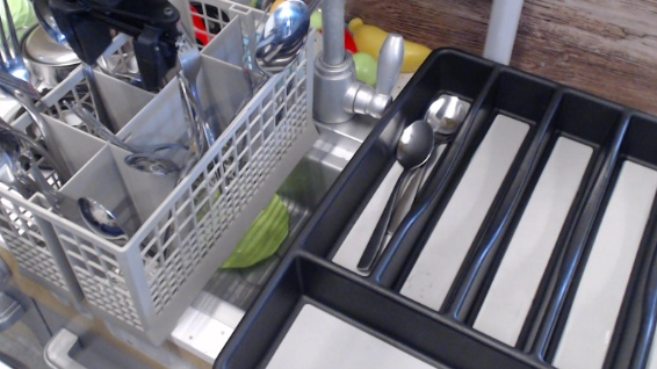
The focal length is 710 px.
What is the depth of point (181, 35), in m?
0.43
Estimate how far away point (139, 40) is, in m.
0.43
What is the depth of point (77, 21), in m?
0.46
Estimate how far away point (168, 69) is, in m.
0.48
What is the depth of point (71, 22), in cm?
45.3
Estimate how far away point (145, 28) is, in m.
0.43
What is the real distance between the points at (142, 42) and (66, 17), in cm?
5.9
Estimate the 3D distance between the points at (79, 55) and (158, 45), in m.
0.08
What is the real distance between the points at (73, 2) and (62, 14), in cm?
1.1
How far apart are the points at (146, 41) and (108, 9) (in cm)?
2.9
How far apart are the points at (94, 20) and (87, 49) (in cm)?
3.4
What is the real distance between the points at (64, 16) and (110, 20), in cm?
3.1
